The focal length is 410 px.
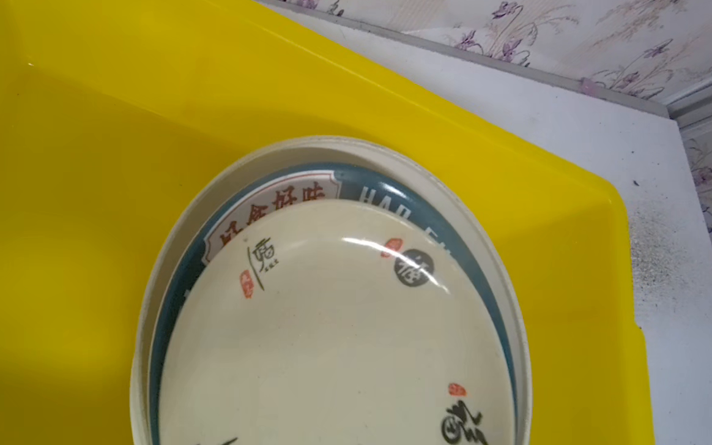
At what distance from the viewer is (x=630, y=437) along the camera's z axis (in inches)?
9.11

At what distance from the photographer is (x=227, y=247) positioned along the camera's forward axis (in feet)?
0.517

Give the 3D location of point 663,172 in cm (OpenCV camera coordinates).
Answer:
(33.0, -5.0, 54.2)

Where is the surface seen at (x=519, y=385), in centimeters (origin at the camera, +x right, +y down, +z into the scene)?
(8.0, 7.8, 22.9)

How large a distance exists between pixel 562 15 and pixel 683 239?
262mm

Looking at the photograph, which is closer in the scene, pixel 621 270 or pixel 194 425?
pixel 194 425

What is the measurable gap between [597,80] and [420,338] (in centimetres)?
47.9

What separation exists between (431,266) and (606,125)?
0.381 m

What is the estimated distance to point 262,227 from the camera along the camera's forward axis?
0.169 m

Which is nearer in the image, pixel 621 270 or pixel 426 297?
pixel 426 297

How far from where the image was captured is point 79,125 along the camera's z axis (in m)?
0.210

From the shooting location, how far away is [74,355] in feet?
0.593

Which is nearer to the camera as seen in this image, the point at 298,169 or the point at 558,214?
the point at 298,169

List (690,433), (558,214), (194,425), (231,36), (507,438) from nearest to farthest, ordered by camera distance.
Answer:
(194,425) < (231,36) < (507,438) < (558,214) < (690,433)

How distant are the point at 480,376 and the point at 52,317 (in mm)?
215

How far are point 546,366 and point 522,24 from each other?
31.9 cm

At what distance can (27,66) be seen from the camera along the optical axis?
0.201 meters

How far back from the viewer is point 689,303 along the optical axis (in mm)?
496

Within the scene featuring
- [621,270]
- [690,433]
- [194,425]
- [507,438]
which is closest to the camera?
[194,425]

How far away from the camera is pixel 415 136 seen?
0.238 metres

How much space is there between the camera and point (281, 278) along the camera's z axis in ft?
0.563

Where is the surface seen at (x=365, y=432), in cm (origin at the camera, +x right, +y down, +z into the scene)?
(0.3, 8.3, 17.6)

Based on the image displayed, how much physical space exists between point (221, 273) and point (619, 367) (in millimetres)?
213
